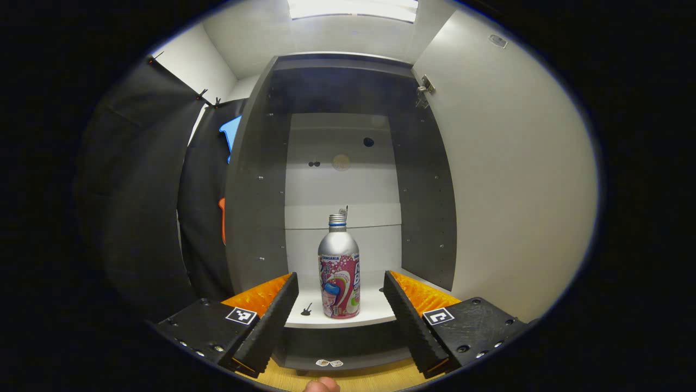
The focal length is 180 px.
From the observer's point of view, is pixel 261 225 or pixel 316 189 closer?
pixel 261 225

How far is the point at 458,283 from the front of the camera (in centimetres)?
21.8

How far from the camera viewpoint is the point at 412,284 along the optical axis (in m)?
0.115

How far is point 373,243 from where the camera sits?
49.3 cm

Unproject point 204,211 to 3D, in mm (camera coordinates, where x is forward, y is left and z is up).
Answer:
(577, 625, -71)

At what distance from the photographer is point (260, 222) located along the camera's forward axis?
285 mm

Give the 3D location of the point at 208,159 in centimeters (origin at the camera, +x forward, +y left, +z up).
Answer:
(64.1, 67.8, 20.9)

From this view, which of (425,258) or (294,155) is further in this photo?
(294,155)

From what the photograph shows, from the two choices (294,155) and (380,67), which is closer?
(380,67)

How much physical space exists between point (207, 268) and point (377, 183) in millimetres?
825

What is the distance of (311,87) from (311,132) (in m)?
0.179

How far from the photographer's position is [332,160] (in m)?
0.514

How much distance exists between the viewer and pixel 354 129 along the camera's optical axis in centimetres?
53.6

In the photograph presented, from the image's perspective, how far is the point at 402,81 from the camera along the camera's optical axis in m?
0.331

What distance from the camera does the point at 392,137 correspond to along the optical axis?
1.754ft

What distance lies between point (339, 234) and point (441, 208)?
0.688 feet

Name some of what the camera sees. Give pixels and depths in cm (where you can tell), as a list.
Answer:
- white shelf (375, 312): 23.3 cm
- bottle (338, 272): 21.8 cm
- open cabinet (255, 179): 27.0 cm
- cabinet door (516, 179)

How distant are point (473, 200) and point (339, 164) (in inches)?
15.31
